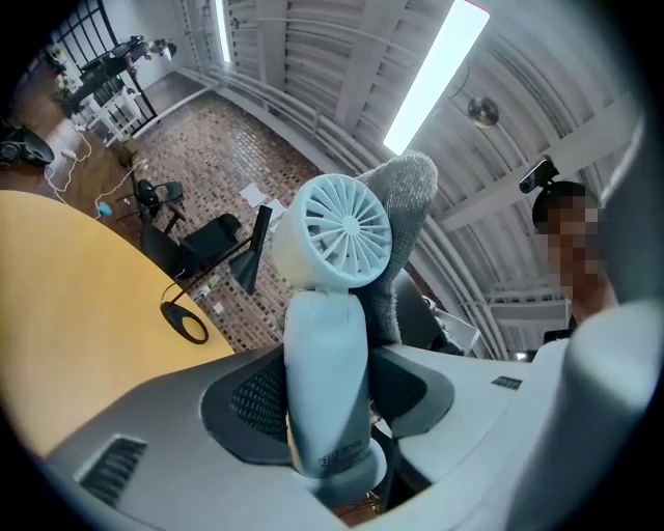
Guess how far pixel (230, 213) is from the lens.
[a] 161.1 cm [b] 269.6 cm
[a] 161.1 cm
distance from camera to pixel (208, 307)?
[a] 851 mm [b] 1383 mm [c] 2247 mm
[b] 1383 mm
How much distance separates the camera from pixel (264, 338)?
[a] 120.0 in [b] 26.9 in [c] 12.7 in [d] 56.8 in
[d] 56.8 in
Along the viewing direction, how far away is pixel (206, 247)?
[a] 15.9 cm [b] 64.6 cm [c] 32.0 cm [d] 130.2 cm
[d] 130.2 cm
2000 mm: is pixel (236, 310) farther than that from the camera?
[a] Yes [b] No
[b] No
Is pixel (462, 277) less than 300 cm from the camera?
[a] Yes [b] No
[a] Yes
